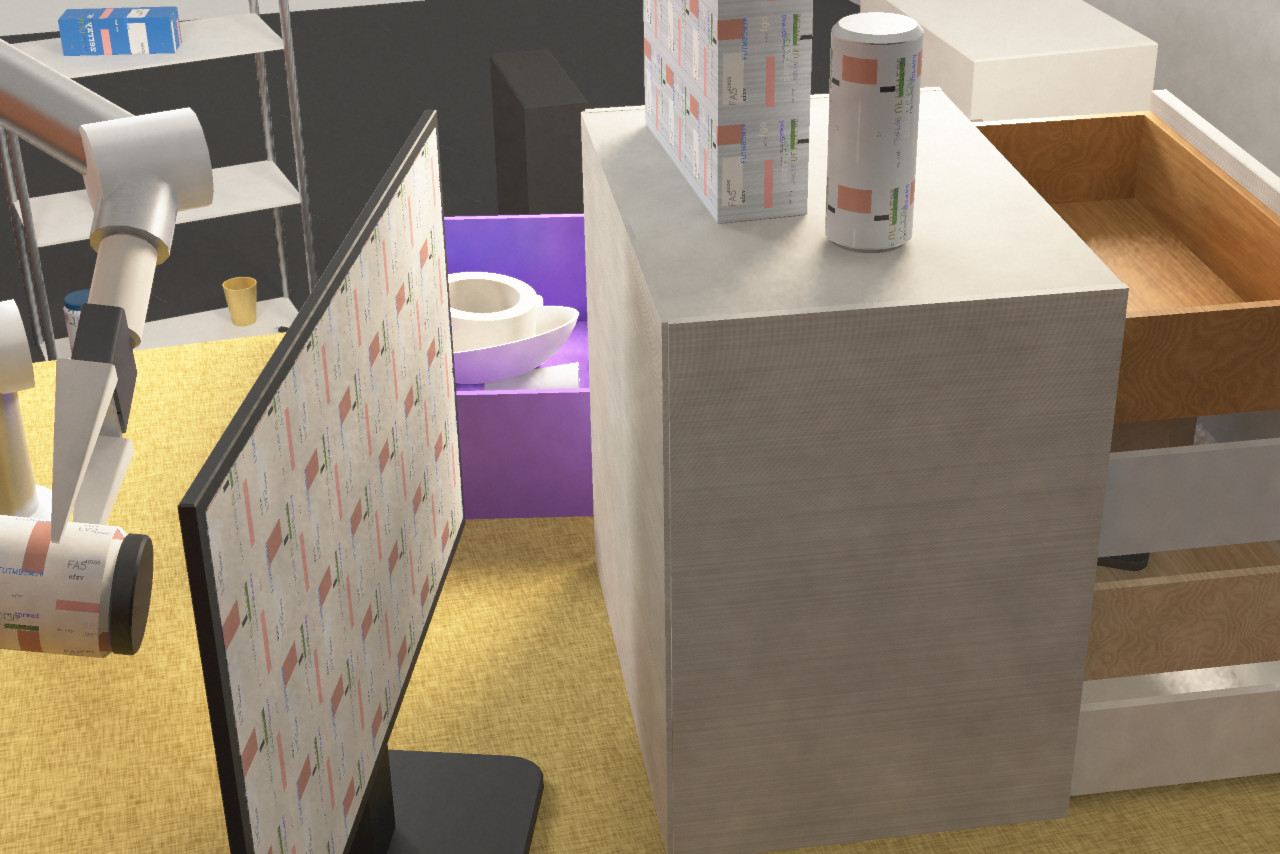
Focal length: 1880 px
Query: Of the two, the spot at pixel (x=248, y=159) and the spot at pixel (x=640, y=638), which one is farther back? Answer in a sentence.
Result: I think the spot at pixel (x=248, y=159).
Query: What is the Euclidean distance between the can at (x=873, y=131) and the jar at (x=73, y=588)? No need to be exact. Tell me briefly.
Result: Approximately 58 cm.
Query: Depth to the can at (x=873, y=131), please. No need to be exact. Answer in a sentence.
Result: Its depth is about 109 cm.
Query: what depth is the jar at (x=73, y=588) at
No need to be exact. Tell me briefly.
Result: Maybe 119 cm.
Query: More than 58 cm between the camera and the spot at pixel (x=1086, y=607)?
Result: Yes
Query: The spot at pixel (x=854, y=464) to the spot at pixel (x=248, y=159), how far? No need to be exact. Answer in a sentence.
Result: I'd say 395 cm.
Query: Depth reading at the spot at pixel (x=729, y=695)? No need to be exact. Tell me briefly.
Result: 117 cm.
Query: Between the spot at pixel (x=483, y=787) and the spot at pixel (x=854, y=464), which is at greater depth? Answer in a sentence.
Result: The spot at pixel (x=483, y=787) is more distant.
